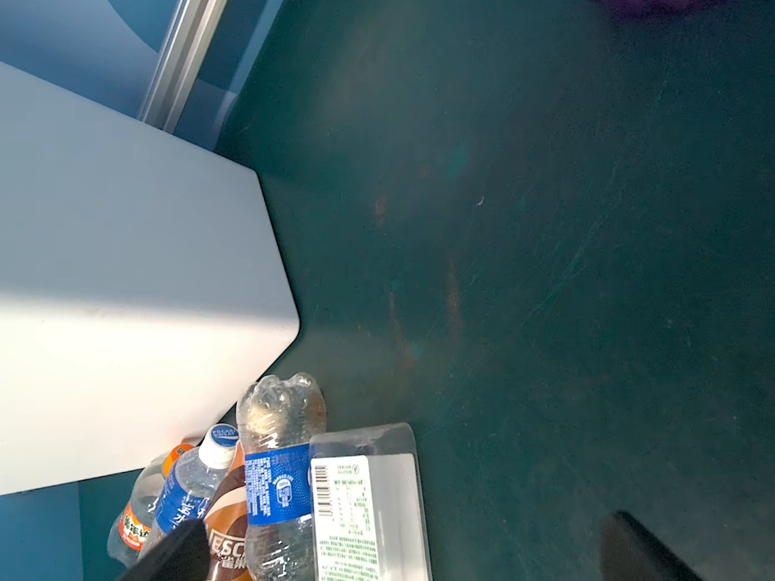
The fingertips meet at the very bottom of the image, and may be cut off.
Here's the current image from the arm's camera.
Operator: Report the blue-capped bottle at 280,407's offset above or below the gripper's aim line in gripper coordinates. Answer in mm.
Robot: You'd move 97 mm down.
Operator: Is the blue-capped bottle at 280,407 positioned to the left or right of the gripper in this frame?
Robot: Confirmed: left.
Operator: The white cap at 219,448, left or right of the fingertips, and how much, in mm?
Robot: Looks like 142 mm to the left.
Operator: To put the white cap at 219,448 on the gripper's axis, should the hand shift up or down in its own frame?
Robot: It's down.
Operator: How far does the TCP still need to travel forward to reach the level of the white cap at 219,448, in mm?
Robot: Still 200 mm.
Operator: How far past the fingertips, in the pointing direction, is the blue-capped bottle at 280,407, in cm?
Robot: 16 cm along the approach axis.
